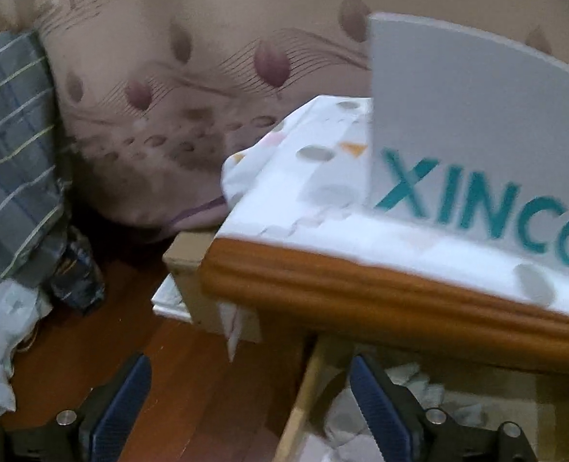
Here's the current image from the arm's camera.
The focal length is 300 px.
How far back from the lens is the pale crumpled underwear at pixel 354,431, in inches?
8.9

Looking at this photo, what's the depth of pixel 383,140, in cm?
14.5

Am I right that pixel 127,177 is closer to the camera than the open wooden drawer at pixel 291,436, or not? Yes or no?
No.

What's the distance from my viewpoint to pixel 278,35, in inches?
16.0

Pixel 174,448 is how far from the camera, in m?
0.434

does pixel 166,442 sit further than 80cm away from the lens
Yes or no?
No.

